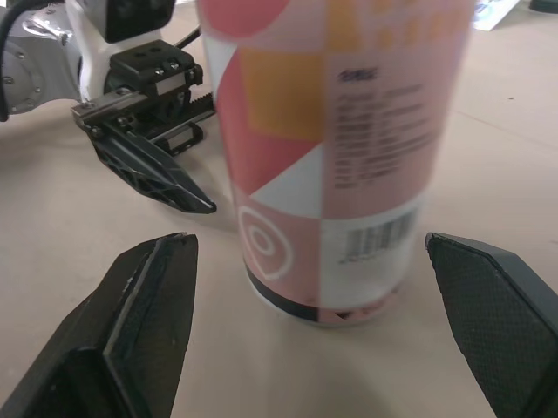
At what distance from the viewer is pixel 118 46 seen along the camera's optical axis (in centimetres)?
17.9

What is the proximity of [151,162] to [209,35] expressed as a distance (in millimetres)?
101

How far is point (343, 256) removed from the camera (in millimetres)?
96

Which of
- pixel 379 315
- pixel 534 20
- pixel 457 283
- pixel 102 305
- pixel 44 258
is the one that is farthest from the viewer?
pixel 534 20

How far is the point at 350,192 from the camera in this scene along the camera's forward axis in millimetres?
81

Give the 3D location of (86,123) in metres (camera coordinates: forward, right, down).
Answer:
(0.162, -0.094, -0.042)

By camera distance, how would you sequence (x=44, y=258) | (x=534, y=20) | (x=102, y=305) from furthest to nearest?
(x=534, y=20)
(x=44, y=258)
(x=102, y=305)

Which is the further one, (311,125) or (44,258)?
(44,258)

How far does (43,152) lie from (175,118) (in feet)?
0.331

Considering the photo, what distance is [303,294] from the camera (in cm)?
11.0

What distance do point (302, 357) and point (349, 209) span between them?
0.055m

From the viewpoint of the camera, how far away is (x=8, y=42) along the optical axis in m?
0.204

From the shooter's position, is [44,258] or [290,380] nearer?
[290,380]

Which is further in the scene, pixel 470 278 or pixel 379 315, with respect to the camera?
pixel 379 315

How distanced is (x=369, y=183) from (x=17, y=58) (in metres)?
0.242

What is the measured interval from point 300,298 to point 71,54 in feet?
0.657

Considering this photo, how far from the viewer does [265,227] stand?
0.097m

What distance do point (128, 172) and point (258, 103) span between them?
11.7 cm

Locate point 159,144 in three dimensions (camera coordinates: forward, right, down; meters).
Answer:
(0.198, -0.071, -0.038)

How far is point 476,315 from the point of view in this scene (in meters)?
0.077

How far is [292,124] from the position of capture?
7.1 centimetres

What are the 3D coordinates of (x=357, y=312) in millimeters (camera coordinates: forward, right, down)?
(115, 25, 34)

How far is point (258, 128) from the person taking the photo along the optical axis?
0.247 ft
